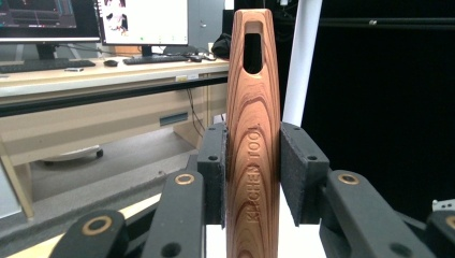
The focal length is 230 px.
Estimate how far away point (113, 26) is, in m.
1.472
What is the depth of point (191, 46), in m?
2.128
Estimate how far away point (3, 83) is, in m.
1.008
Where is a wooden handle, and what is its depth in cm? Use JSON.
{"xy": [253, 119], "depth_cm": 10.4}
